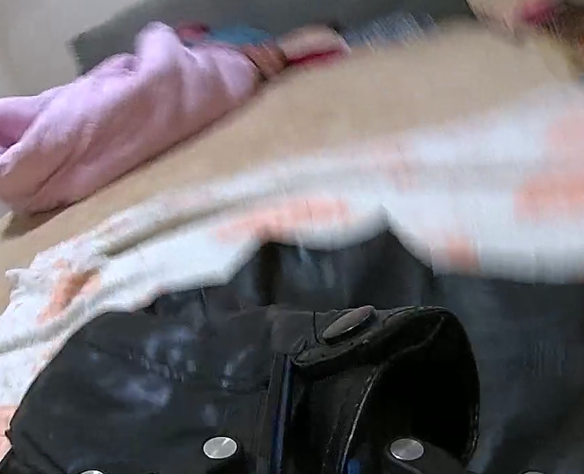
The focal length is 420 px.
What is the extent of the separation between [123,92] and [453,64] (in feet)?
2.675

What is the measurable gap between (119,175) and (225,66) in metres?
0.479

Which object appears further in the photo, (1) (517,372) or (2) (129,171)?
(2) (129,171)

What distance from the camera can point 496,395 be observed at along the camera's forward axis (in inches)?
7.47

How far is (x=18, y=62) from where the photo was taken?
88.33 inches

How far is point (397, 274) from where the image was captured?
30.7 cm

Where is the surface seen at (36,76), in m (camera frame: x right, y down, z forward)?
(-1.697, -1.086, 2.279)

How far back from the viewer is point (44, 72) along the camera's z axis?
225.4 centimetres

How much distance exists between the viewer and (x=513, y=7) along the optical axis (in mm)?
1129

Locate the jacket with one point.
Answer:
(179,381)

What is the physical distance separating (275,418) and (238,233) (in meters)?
0.433

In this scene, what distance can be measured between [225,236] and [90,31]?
2141 mm

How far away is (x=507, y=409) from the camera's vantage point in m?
0.179

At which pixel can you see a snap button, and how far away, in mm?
(350, 327), 121 mm

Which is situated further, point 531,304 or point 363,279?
point 363,279

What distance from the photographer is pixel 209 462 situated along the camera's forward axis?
0.073 m

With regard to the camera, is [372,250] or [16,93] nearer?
[372,250]

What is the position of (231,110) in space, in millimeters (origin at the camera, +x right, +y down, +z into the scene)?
(-180, -372, 1193)

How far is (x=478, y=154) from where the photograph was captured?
0.477 m
